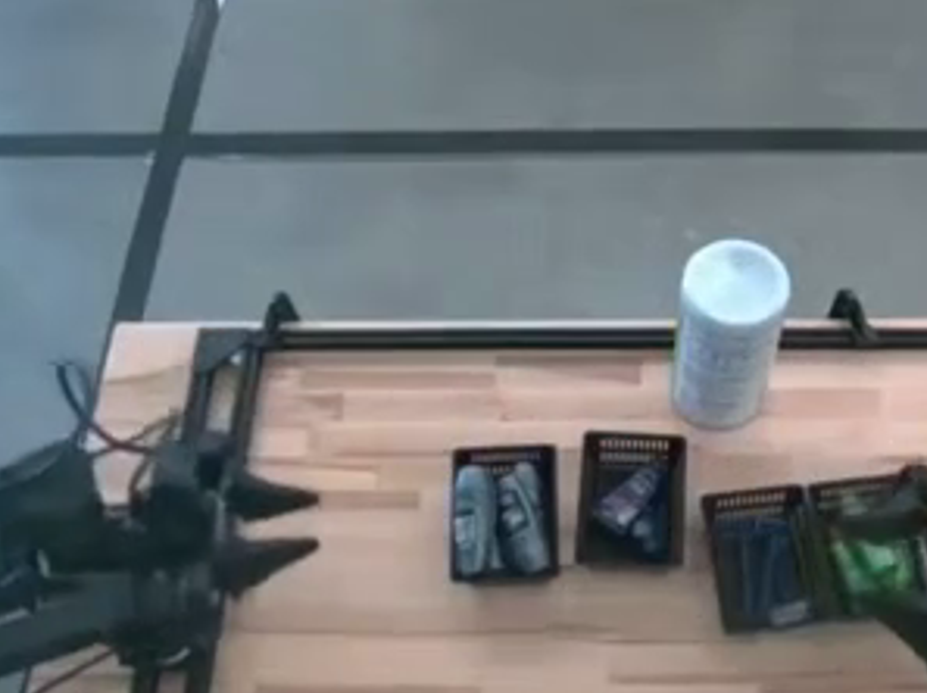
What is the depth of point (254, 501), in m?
0.854
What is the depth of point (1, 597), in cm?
76.4
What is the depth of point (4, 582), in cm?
74.6
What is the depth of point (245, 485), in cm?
84.2
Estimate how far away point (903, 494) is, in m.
0.814
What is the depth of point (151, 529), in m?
0.777
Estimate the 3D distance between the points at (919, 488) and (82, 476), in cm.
64.6
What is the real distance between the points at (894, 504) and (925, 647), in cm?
12.1
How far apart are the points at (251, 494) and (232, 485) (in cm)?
1.7
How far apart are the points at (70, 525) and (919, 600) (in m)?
0.634
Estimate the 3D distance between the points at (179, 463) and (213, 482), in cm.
9.7
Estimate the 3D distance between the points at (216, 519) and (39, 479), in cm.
14.7
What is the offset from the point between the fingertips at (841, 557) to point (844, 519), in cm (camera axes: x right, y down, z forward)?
0.8, -2.8, 2.1
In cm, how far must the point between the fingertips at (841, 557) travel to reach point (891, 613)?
5.7
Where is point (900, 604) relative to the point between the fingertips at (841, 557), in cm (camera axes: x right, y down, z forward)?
3.7, 3.3, -3.0
